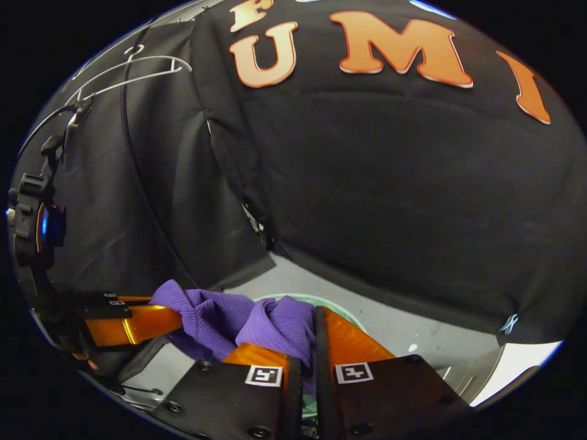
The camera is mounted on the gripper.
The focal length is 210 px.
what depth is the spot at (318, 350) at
0.08 meters.
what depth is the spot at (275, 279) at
1.15 meters.
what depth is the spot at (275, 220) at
1.08 meters.
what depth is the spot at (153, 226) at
0.82 meters.
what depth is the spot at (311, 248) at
1.02 meters.
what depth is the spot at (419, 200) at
0.52 meters.
